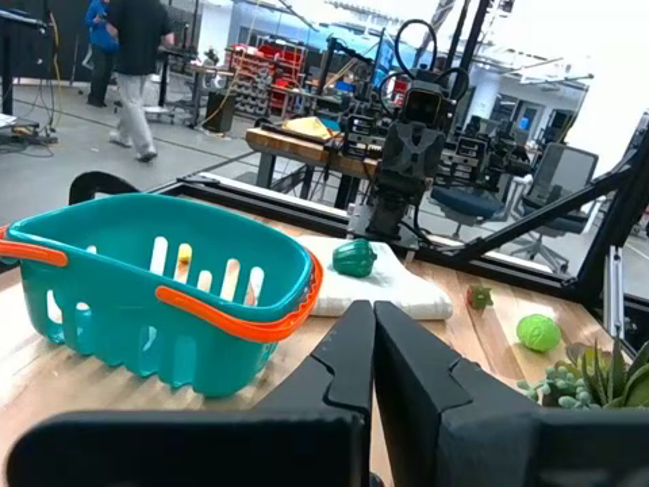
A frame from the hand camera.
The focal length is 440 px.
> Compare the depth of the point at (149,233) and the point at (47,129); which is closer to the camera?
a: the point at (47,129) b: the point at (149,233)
b
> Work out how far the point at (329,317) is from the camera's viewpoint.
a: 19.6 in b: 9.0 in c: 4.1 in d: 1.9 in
a
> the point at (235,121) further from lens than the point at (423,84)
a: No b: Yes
b
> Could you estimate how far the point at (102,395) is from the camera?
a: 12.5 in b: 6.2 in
a
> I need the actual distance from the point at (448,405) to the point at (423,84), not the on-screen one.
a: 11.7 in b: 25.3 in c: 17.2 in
b
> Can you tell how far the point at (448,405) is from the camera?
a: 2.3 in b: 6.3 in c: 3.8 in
a
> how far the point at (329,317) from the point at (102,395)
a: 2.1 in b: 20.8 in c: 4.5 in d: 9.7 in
d
